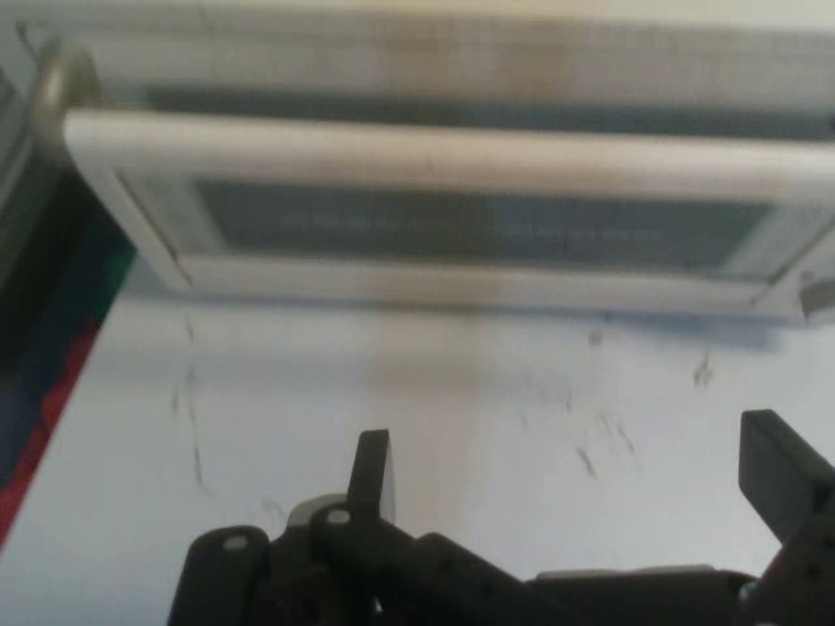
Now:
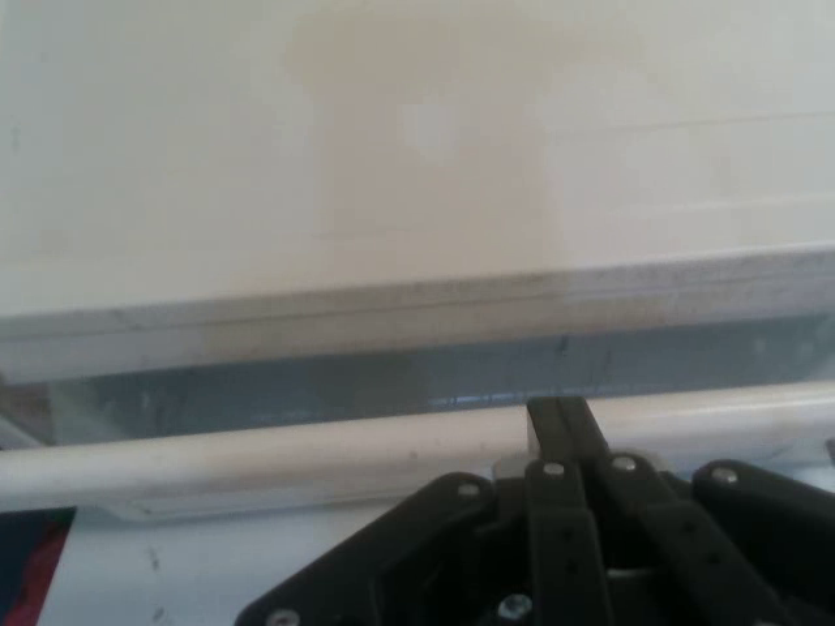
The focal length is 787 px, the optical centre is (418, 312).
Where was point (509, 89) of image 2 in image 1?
out of view
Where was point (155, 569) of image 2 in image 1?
[190, 335]
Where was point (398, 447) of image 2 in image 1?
[417, 149]
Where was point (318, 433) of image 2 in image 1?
[353, 130]
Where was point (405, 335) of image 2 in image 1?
[434, 76]
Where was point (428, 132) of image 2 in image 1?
out of view
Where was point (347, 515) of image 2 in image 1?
[363, 314]
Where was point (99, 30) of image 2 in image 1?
out of view
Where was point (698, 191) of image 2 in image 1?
out of view
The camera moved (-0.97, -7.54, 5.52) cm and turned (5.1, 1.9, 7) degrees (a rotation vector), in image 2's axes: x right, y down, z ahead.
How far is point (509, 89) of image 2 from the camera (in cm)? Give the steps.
In image 1: out of view, so can't triangulate
Depth ≈ 29.0 cm
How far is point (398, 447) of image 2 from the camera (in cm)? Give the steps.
In image 1: (417, 149)
Lens distortion: small
Corrected for the turn = (417, 149) rotated by (-5.1, -1.9, -7) degrees = (376, 224)
Shift in y = 224 − 447 = -223 px
Pixels from centre = 224 − 312 = -88 px
Depth = (focal length × move down − pixels from centre × move ahead) / shift = (787 × (-7.54) − (-88) × 5.52) / (-223) = (-5933.98 − (-485.76)) / (-223) = -5448.22 / (-223) = 24.4 cm
